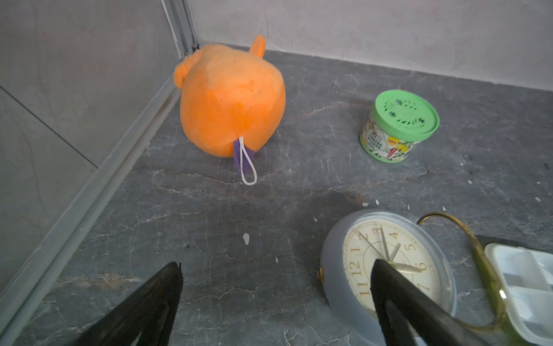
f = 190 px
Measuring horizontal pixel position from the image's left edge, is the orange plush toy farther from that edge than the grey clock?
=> No.
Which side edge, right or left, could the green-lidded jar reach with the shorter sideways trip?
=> Right.
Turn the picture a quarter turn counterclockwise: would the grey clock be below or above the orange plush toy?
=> Above.
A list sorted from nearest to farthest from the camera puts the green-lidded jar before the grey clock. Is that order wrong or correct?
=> Wrong.
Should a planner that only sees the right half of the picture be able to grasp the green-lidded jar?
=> Yes.
